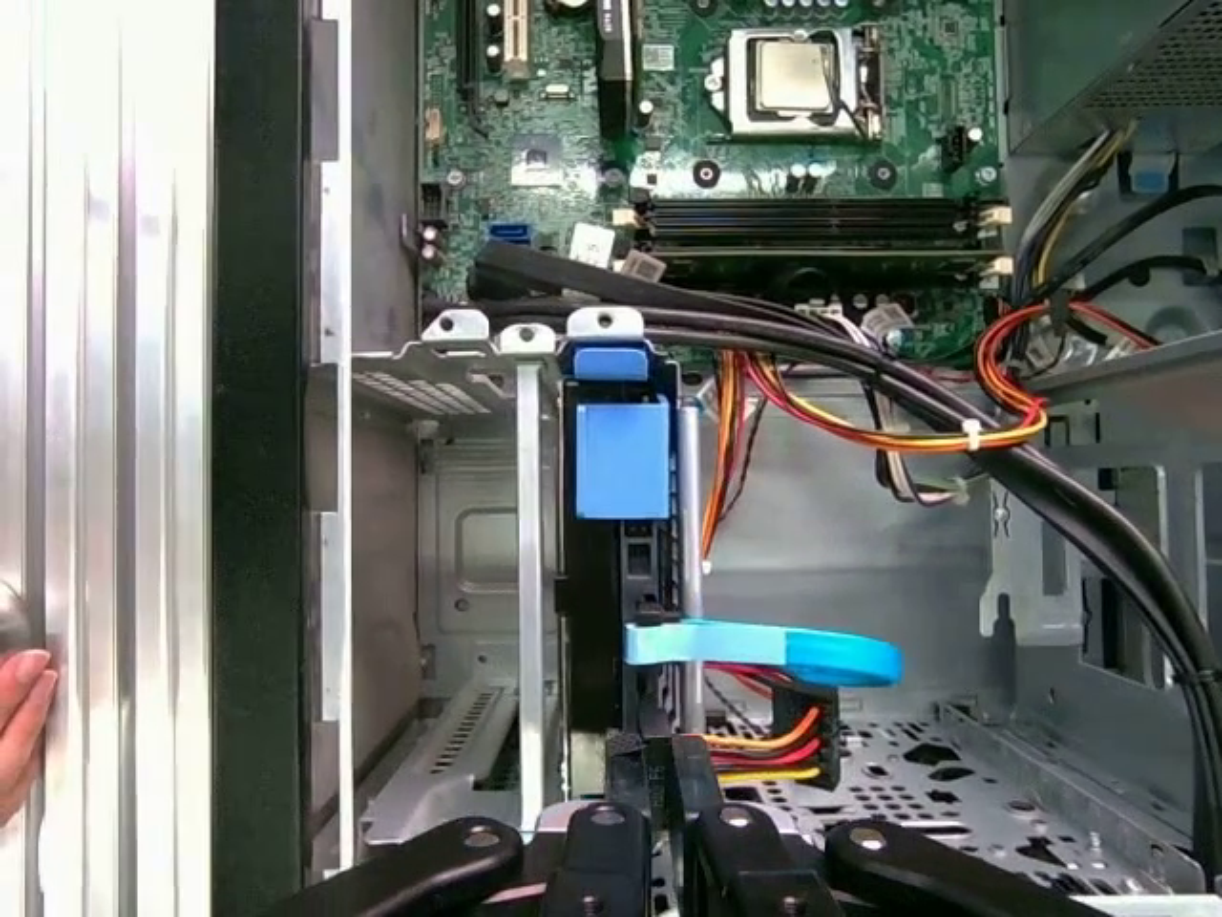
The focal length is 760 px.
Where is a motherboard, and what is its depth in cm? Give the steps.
Position in the image: (787, 151)
Endpoints: (424, 170), (1001, 170)
Size in pixels = 1001 - 424 = 577 px
Actual size ≈ 24.2 cm
Distance from the camera = focal length * actual size / size in pixels = 760 * 24.2 / 577 = 31.9 cm
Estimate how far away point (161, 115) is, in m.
0.334
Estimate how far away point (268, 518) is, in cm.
15.4
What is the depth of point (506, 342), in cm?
17.1
